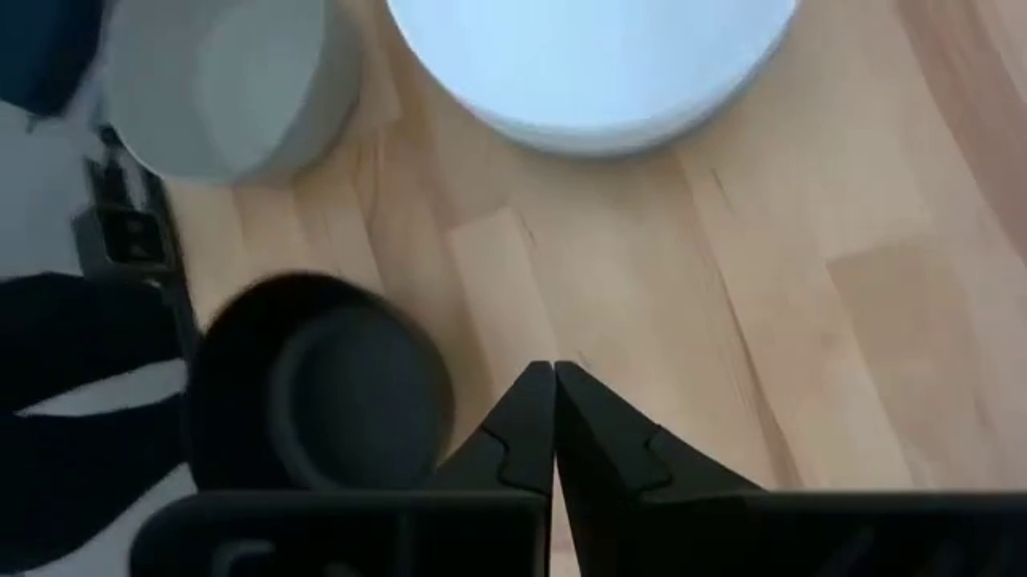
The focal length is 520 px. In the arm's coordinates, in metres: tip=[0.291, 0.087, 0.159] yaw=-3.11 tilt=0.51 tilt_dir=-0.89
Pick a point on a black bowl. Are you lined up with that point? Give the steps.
Black bowl: at (318, 393)
Where the gripper would land: (635, 338)
Offset right in the picture ≈ -0.195 m
Offset up in the picture ≈ -0.038 m
Picture right, in the arm's axes = (cos(yaw), sin(yaw)) = (cos(-3.11), sin(-3.11)) = (-1.000, -0.032)
Picture up, in the arm's axes = (-sin(yaw), cos(yaw)) = (0.032, -1.000)
Move = offset right * picture right + offset up * picture up = -0.195 * (-1.000, -0.032) + (-0.038) * (0.032, -1.000) = (0.194, 0.044) m
Target = tip + move = (0.291, 0.087) + (0.194, 0.044) = (0.485, 0.131) m
Length of the move = sqrt(0.194^2 + 0.044^2) = 0.199 m
Lined up (within 0.02 m)? 0.199 >= 0.02, so no
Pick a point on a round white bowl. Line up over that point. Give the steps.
Round white bowl: at (233, 71)
Where the gripper would land: (635, 338)
Offset right in the picture ≈ -0.266 m
Offset up in the picture ≈ 0.179 m
Picture right, in the arm's axes = (cos(yaw), sin(yaw)) = (cos(-3.11), sin(-3.11)) = (-1.000, -0.032)
Picture up, in the arm's axes = (-sin(yaw), cos(yaw)) = (0.032, -1.000)
Move = offset right * picture right + offset up * picture up = -0.266 * (-1.000, -0.032) + 0.179 * (0.032, -1.000) = (0.272, -0.170) m
Target = tip + move = (0.291, 0.087) + (0.272, -0.170) = (0.563, -0.083) m
Length of the move = sqrt(0.272^2 + (-0.170)^2) = 0.321 m
Already lined up (within 0.02 m)? 0.321 >= 0.02, so no
